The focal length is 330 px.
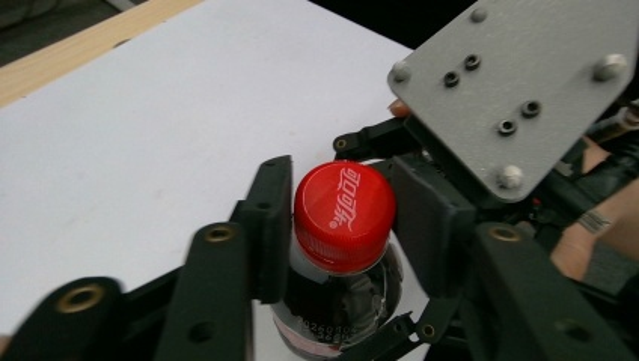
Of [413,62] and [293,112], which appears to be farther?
[293,112]

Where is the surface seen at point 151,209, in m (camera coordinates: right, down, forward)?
(-0.161, 0.028, 0.311)

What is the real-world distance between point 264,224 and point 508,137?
7.7 cm

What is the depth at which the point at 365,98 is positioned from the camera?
42.3 cm

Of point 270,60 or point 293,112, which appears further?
point 270,60

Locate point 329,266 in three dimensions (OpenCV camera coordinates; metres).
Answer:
(0.003, 0.024, 0.093)

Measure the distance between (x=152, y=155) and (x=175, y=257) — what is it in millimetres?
119

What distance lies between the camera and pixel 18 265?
27.3 centimetres

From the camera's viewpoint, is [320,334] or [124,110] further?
[124,110]

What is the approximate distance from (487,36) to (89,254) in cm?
33.0

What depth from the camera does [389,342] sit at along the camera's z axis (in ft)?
0.468

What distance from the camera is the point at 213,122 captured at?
0.375m

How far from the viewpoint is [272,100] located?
1.327 feet

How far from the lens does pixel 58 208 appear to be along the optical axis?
0.992ft

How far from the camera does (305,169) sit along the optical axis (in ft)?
1.162

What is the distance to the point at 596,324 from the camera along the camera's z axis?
0.162 ft

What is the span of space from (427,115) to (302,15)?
47.2 cm

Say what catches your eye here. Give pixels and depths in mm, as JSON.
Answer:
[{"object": "red cap", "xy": [344, 206], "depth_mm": 92}]
